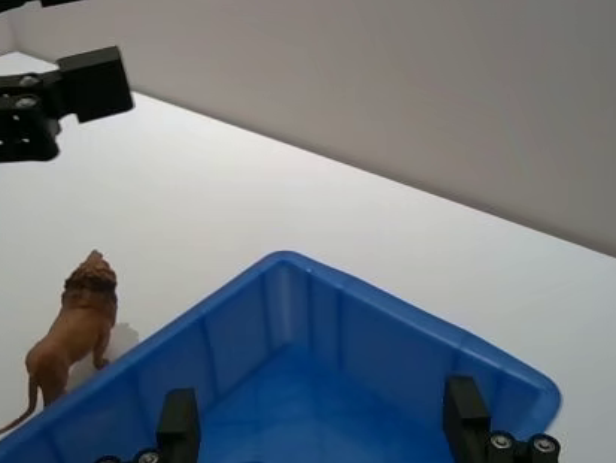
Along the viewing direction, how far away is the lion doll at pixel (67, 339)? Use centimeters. About 33.5 cm from the camera.
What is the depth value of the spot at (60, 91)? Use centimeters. Roughly 17.1 cm from the viewpoint.
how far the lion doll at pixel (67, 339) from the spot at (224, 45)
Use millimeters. Looks like 397 mm.
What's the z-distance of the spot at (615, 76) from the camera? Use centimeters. It's roughly 41.3 cm from the lens.
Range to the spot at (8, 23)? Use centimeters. About 87.2 cm.
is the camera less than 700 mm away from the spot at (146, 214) yes
